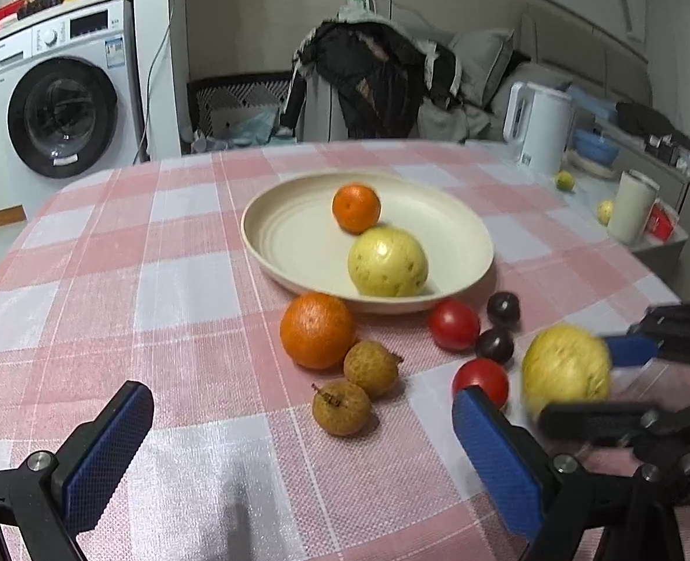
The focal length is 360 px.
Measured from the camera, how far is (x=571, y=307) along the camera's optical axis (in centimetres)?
25.5

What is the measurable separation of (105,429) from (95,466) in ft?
0.040

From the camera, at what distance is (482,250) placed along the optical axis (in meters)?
0.270

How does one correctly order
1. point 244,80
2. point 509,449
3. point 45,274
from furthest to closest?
point 244,80
point 45,274
point 509,449

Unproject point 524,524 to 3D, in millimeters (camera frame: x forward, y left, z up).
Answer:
(62, -44, -56)

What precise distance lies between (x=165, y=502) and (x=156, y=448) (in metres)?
0.030

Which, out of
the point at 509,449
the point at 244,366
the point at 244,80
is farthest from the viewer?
the point at 244,80

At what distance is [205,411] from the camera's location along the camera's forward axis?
6.56 inches

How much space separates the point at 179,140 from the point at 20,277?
45.47 inches

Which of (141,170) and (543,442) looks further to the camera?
(141,170)

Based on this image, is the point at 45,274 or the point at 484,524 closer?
the point at 484,524

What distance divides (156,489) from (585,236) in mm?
471

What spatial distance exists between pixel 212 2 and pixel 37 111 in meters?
0.985

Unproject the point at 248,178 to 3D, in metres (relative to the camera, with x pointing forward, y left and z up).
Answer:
(0.405, 0.113, 0.122)

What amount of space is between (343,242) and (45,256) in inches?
11.36

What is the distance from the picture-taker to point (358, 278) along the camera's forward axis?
216 mm

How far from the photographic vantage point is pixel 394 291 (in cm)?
21.1

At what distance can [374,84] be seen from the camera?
3.196 ft

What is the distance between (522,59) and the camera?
142.8cm

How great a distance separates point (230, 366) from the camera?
0.192m

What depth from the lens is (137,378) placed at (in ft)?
0.575

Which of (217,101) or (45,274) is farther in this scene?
(217,101)

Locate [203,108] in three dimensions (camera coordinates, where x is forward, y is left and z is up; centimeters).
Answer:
(157.2, 69.9, 87.9)
